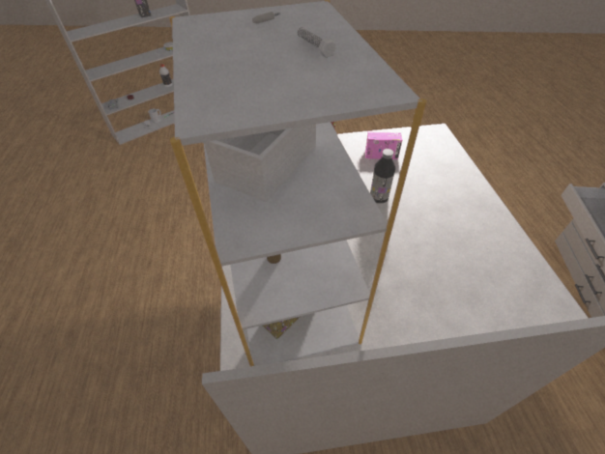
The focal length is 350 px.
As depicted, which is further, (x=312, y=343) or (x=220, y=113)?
(x=312, y=343)

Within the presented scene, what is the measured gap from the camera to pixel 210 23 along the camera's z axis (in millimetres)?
539

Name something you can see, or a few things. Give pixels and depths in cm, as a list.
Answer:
- box (382,143): 125.5 cm
- bolt (323,45): 44.1 cm
- bottle (383,178): 107.3 cm

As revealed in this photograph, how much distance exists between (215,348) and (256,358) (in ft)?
3.029

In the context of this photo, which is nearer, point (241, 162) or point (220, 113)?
point (220, 113)

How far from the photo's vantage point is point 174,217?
7.238ft

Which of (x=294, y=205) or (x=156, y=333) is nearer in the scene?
(x=294, y=205)

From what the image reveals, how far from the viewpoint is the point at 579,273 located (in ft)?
5.935

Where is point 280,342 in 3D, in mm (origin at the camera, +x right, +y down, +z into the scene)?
(-52, 276, 838)

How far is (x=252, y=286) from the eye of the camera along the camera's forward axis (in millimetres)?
704

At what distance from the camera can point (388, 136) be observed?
1.254 m

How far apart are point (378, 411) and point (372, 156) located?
84.3cm

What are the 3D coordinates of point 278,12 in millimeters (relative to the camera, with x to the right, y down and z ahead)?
(-38, -346, 567)

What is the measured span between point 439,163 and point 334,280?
0.794 m

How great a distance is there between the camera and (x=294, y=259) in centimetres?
74.6

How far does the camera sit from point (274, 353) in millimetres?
821

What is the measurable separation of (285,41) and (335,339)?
643 millimetres

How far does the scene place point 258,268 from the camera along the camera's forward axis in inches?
28.86
